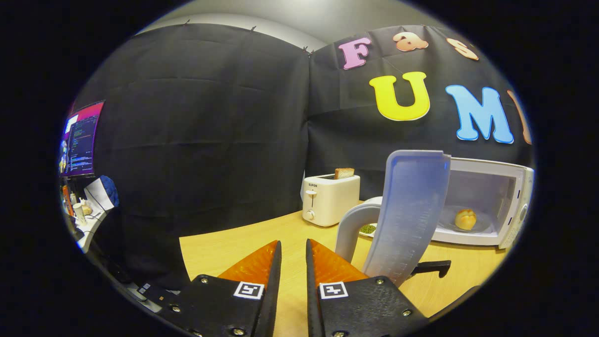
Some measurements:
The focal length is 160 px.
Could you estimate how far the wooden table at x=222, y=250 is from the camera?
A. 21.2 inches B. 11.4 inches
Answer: B.
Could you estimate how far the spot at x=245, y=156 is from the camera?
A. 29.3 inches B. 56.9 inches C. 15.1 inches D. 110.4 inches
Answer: A.
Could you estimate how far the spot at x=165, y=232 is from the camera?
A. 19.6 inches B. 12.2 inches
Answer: A.
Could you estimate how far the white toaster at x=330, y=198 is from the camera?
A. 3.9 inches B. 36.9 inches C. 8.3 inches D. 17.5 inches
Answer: D.
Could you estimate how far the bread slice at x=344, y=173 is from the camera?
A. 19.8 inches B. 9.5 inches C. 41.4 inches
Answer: A.
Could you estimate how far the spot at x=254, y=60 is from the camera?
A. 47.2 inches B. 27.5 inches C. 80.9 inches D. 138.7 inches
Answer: B.
